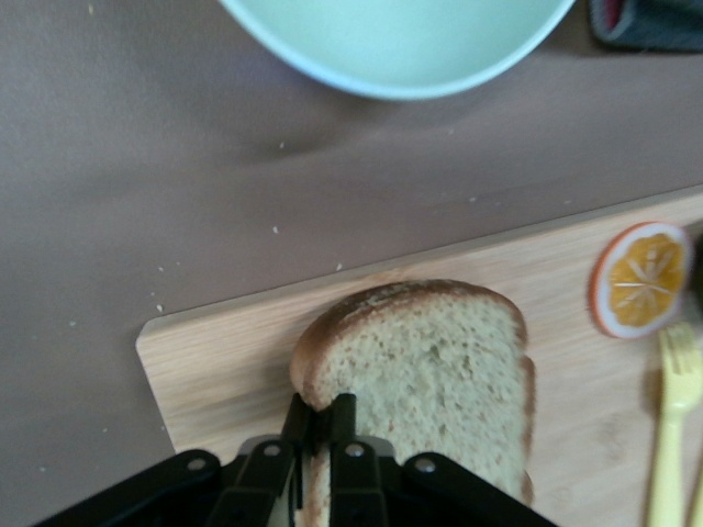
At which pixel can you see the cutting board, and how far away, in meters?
(275, 351), 0.17 m
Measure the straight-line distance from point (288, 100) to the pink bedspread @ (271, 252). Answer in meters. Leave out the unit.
Not in the image.
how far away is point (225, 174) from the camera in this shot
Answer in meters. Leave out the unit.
0.16
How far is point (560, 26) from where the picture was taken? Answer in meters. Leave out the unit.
0.18
